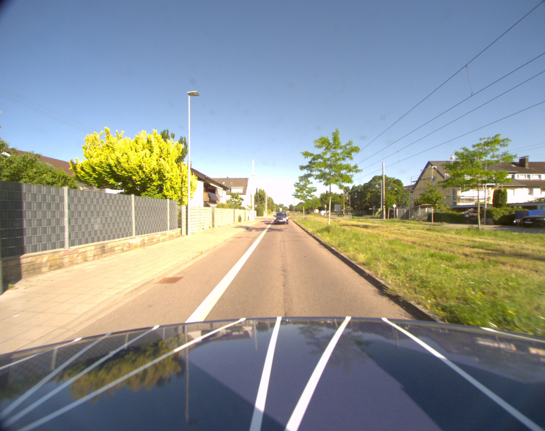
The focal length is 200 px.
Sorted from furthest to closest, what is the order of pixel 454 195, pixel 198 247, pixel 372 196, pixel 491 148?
pixel 372 196 > pixel 454 195 > pixel 491 148 > pixel 198 247

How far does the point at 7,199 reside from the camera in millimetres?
4592

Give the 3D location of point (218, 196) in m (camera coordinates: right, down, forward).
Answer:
(-8.64, -2.98, 33.31)

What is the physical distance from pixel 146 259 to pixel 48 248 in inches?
94.0

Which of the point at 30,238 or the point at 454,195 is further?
the point at 454,195

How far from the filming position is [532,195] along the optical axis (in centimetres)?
3455

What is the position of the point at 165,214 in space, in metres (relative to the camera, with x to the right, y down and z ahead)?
(-5.38, -0.06, 10.53)

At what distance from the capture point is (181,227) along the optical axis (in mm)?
12588

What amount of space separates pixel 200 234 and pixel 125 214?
22.4 ft

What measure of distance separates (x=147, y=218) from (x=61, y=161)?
132 ft

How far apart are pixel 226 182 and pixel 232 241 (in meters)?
59.4

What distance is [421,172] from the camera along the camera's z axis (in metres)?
41.1

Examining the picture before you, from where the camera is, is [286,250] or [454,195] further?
[454,195]

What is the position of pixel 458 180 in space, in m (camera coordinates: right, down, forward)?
(12.81, -2.43, 13.54)

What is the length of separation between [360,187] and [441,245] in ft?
210

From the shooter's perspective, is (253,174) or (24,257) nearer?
(24,257)

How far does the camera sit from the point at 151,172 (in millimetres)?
12395

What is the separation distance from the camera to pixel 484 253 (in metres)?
7.26

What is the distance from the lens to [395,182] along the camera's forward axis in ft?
201

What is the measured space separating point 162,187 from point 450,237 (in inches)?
728

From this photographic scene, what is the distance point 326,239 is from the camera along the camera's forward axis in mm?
10531

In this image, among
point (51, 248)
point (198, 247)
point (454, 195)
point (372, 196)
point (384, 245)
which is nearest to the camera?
point (51, 248)

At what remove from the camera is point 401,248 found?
799cm
